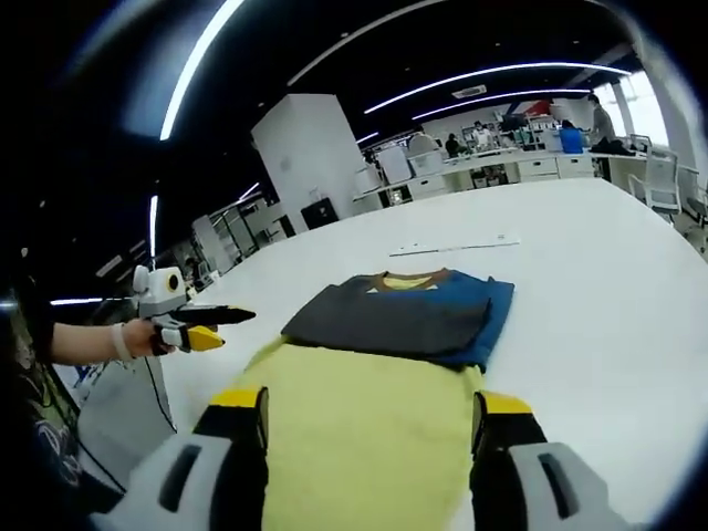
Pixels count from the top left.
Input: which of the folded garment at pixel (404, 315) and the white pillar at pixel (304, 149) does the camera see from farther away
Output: the white pillar
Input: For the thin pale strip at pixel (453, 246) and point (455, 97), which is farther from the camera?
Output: point (455, 97)
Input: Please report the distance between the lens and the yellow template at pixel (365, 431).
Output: about 17.7 centimetres
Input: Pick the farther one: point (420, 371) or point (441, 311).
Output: point (441, 311)
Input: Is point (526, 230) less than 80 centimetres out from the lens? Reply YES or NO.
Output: YES
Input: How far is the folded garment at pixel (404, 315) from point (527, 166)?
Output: about 212.9 centimetres
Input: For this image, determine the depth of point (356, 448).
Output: about 16.4 centimetres
